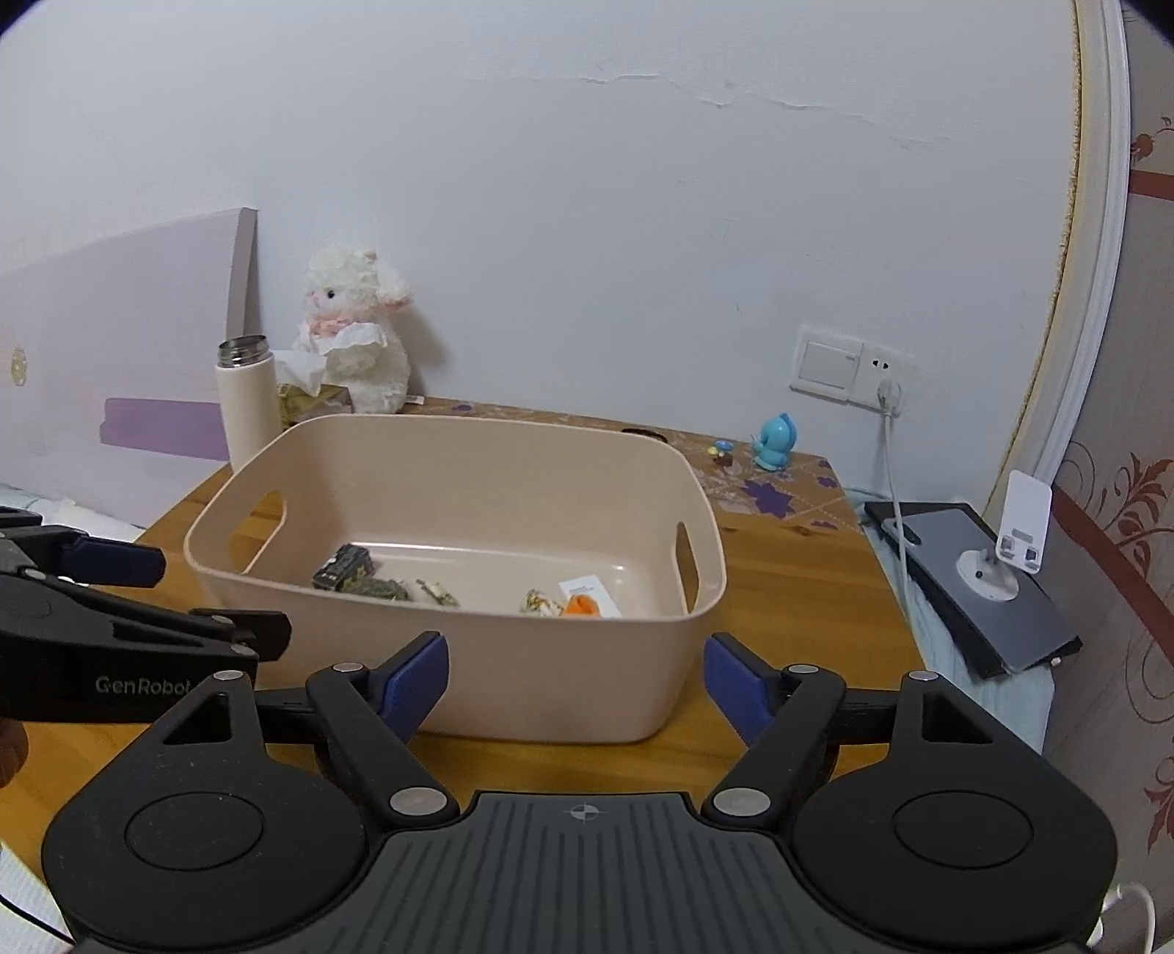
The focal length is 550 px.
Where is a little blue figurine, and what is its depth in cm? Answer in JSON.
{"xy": [776, 439], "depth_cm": 63.4}
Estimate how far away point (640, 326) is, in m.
0.667
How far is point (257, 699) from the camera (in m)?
0.078
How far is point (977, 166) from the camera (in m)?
0.467
